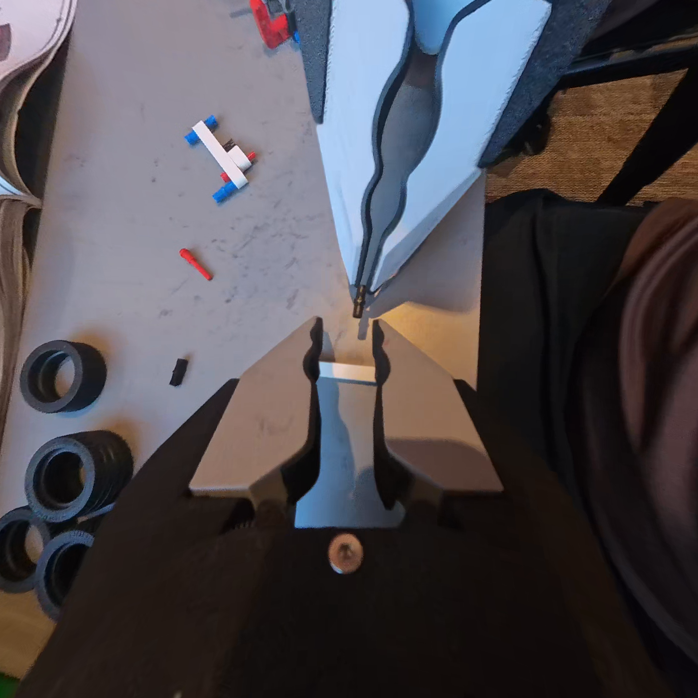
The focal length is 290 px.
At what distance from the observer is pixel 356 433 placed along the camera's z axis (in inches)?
6.17

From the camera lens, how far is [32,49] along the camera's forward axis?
8.50 inches

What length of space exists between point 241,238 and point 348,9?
118 mm

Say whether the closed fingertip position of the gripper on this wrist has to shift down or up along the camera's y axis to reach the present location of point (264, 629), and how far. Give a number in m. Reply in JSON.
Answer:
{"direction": "down", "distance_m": 0.055}

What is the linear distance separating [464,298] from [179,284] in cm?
17.0

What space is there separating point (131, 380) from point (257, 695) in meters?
0.187

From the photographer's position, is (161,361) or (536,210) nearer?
(161,361)

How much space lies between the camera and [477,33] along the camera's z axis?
0.286 feet

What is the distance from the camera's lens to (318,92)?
0.335 ft

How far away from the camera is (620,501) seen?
0.179 metres

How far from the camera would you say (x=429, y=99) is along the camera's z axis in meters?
0.177

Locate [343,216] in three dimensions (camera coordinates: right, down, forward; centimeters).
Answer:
(-0.3, -5.6, 12.4)

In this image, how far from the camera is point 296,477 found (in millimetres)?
70

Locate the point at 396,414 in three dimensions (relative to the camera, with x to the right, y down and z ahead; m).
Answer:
(0.013, 0.018, 0.082)

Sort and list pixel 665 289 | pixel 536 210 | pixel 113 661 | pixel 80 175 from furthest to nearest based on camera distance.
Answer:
pixel 536 210
pixel 80 175
pixel 665 289
pixel 113 661

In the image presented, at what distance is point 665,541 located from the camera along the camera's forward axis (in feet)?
0.510

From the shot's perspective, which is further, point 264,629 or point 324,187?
point 324,187

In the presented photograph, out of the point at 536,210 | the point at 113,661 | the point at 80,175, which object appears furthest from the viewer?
the point at 536,210

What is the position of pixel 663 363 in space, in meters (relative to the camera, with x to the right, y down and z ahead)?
(0.170, 0.008, 0.159)

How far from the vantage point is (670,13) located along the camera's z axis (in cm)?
15.9

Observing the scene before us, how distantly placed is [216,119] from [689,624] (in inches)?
16.42

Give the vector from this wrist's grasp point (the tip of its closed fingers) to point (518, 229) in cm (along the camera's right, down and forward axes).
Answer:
(14.5, -8.7, 9.8)

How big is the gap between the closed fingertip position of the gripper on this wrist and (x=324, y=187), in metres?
0.089

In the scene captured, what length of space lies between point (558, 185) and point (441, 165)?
3.339 feet

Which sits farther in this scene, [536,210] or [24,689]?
[536,210]

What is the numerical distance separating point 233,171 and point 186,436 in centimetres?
17.1

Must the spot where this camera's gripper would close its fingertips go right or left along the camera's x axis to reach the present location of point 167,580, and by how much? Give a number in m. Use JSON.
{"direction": "left", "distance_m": 0.029}
